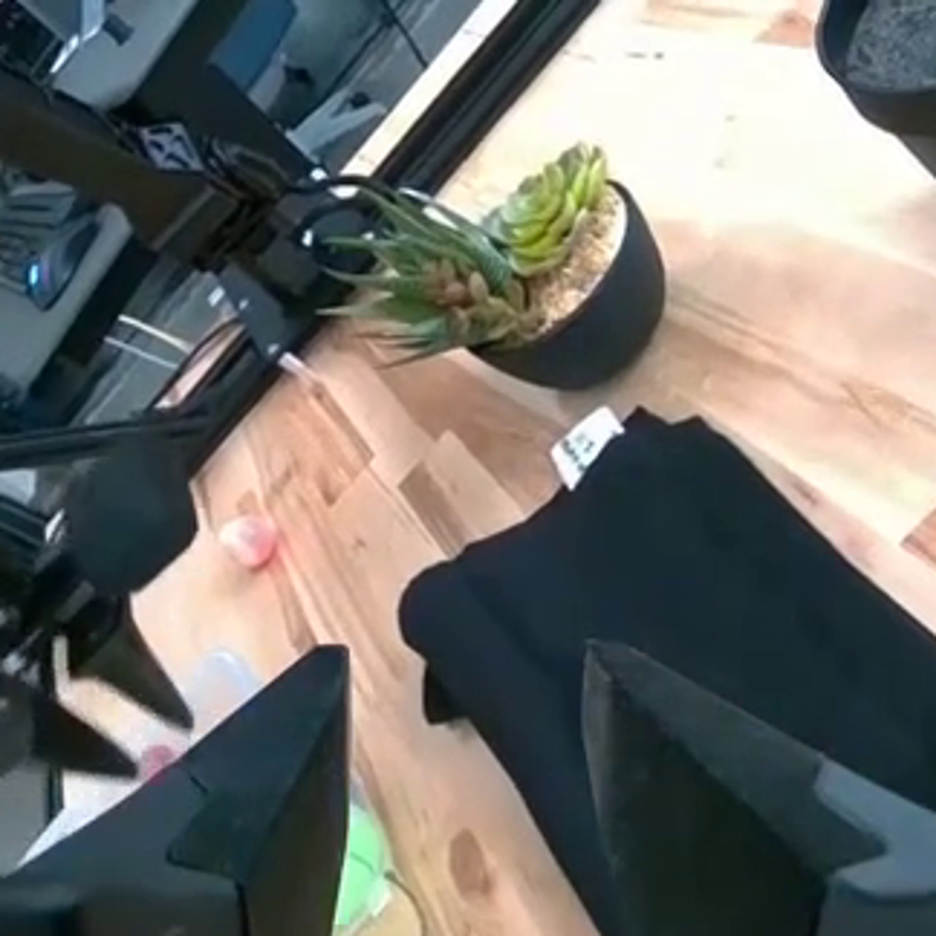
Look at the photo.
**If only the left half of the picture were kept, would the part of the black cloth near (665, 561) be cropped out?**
yes

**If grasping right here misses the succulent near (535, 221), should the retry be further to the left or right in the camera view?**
right

